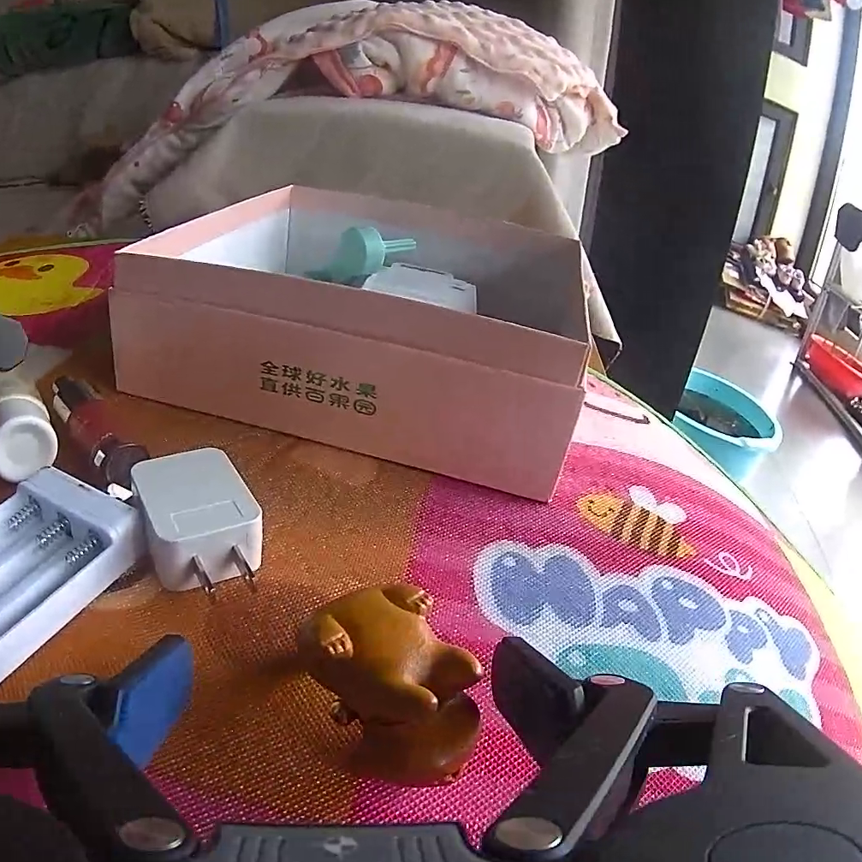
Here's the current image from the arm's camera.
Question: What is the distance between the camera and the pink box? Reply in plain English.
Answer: About 24.2 cm.

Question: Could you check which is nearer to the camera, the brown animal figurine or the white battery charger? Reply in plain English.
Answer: The brown animal figurine is nearer.

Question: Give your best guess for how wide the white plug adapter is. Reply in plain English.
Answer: I'd put it at 3.6 cm.

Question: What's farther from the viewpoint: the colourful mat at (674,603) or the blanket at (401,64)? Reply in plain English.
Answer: The more distant is the blanket.

